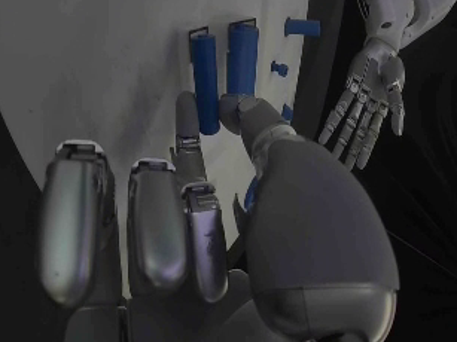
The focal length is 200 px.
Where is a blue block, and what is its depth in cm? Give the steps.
Position in the image: (245, 54)
Edges: (226, 57), (256, 58)
Size in pixels = √((256 − 226)² + (58 − 57)²) = 30 px
Actual size ≈ 2.5 cm
Depth = focal length × actual size ÷ size in pixels = 200 × 2.5 ÷ 30 = 16.7 cm
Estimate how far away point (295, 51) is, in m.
0.304
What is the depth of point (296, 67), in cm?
34.0
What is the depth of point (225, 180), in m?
0.248
